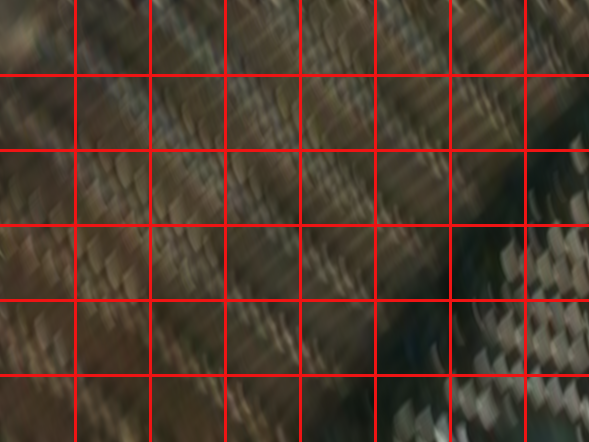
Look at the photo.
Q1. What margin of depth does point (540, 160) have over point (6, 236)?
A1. 0.044 m

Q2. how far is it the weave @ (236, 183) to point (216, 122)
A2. 0.016 m

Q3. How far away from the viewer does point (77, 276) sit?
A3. 0.252 m

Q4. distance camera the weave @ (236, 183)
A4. 0.262 m

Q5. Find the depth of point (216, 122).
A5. 0.257 m

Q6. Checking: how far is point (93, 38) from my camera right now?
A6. 0.244 m

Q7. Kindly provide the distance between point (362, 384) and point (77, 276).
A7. 0.083 m

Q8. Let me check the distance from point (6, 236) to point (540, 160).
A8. 0.146 m

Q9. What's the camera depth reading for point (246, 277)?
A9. 0.266 m

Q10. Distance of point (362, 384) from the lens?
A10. 0.281 m

